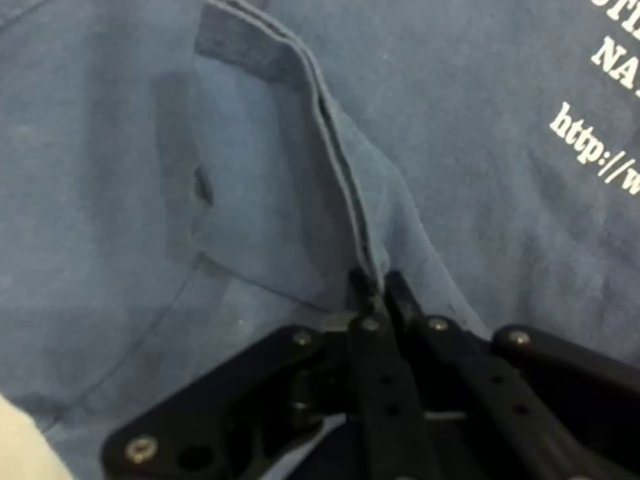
Prompt: How far away does pixel 636,319 sit from the point where this was shot?
Response: ~212 millimetres

Prompt: Pixel 139,178 is how far from the camera?
Response: ~180 millimetres

Prompt: I want to know how far pixel 107,387 is from the camera.
Response: ~193 millimetres

Prompt: Does pixel 60,105 sit beyond the 100 millimetres mark from the camera? Reply YES or NO.
Response: YES

Prompt: Give me the range from the camera to pixel 621,187.
Response: ~201 millimetres

Prompt: At what distance from the camera does pixel 557,33 appear?
Response: ~183 millimetres

Prompt: I'm checking: pixel 240,147 further than 100 millimetres from the camera? Reply YES or NO.
Response: YES

